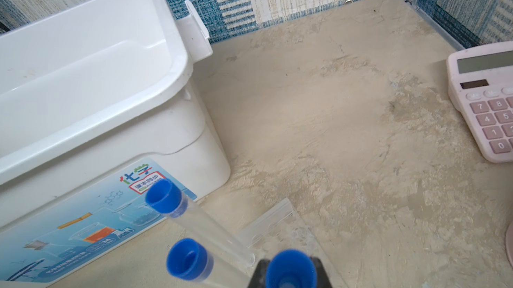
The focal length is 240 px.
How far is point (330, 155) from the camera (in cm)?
31.3
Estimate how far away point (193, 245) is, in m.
0.109
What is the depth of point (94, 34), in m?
0.301
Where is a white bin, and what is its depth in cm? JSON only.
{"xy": [64, 155], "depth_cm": 16.7}
